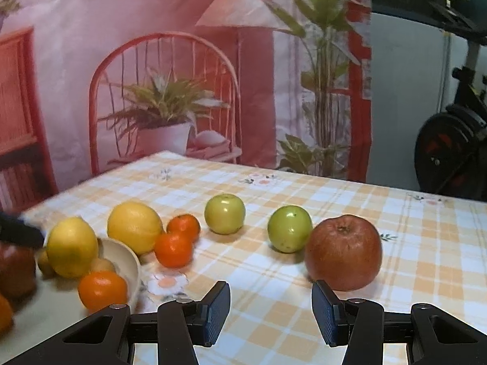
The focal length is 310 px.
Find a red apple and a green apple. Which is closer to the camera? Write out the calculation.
Red apple: pixel (345, 246), depth ≈ 22.7 cm
Green apple: pixel (290, 224), depth ≈ 28.9 cm
Comparison: 22.7 < 28.9
Closer to the camera: red apple
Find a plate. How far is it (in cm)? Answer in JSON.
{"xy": [54, 307], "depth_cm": 21.9}
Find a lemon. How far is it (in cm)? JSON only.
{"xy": [134, 224], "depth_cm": 28.7}
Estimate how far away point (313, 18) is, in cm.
78.5
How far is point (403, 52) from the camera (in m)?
1.27
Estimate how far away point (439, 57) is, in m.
1.30
